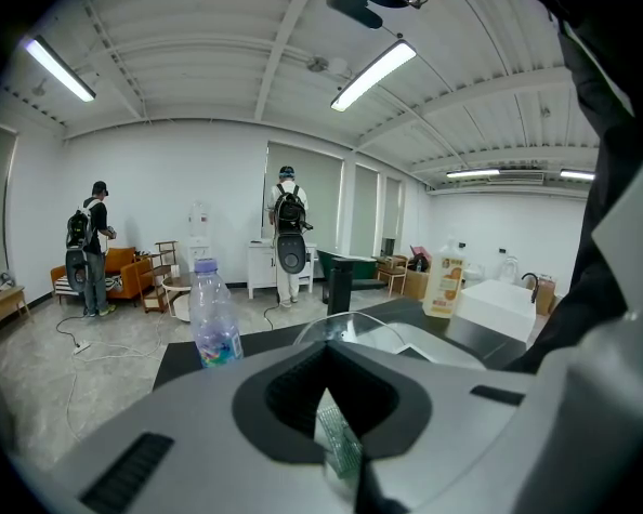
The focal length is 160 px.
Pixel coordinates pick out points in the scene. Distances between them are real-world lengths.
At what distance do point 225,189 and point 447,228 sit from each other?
5344 mm

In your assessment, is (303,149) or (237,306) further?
(303,149)

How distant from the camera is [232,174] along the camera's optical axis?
2227 mm

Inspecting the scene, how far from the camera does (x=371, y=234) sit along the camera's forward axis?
368.0cm

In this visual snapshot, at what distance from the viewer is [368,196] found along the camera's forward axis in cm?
348.2

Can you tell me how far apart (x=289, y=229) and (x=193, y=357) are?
1.646m

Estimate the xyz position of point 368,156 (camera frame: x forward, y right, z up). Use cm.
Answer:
(326.0, 104.4, 226.6)

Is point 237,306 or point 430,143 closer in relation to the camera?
point 237,306

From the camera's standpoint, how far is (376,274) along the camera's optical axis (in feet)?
10.324

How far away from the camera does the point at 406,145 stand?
2722 mm

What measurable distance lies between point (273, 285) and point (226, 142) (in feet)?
7.815

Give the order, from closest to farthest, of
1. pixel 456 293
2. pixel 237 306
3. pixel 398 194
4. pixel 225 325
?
pixel 225 325
pixel 456 293
pixel 237 306
pixel 398 194

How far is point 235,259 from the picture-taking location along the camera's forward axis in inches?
96.14

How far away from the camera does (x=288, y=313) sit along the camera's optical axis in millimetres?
1883

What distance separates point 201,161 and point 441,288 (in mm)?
3088

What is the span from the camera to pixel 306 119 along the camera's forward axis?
2.305 metres

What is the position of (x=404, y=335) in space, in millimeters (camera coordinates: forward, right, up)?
(380, 221, -211)

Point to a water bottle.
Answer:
(213, 317)
